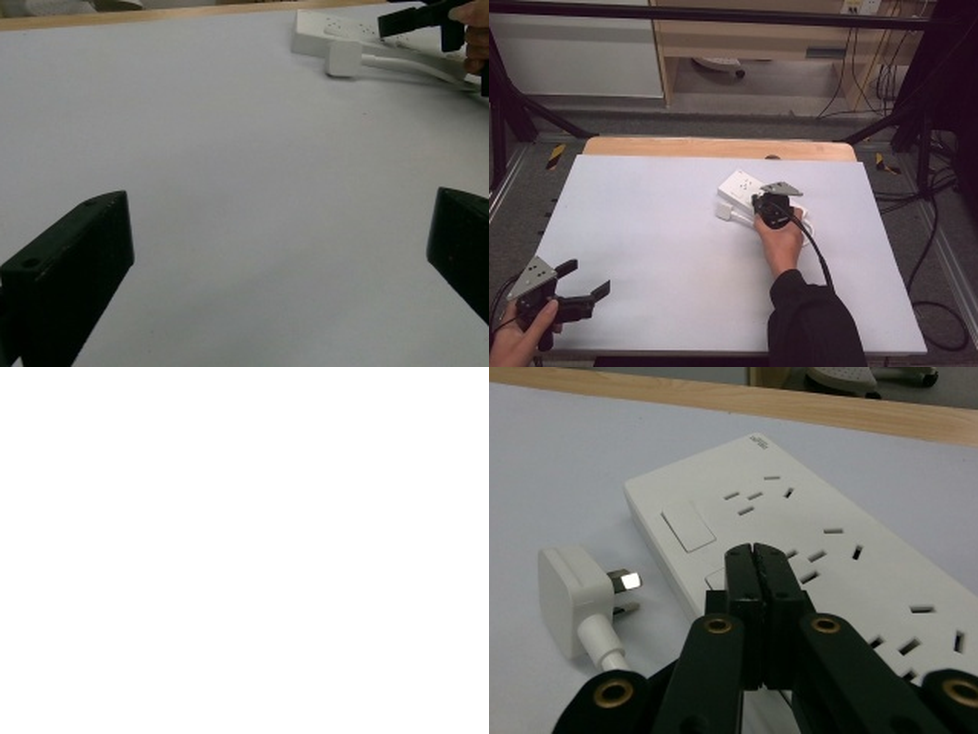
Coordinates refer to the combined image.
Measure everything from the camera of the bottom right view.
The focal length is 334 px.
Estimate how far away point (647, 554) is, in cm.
17.0
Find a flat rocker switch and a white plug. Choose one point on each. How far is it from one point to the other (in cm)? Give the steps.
Flat rocker switch: pixel (688, 526), depth ~ 14.5 cm
White plug: pixel (564, 592), depth ~ 11.4 cm
Difference in the image plane ~ 4.6 cm
Depth difference = 14.5 - 11.4 = 3.1 cm
Distance = sqrt(difference in the image plane**2 + depth difference**2) = sqrt(4.6**2 + 3.1**2) = 5.5 cm
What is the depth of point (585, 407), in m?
0.291
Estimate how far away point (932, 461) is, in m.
0.204
